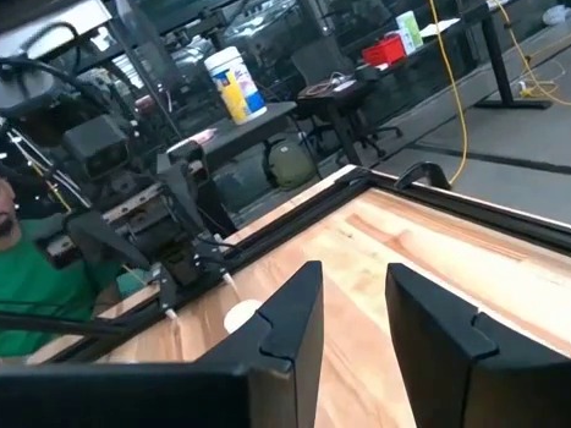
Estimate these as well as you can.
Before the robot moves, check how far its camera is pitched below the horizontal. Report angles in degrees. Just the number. 21
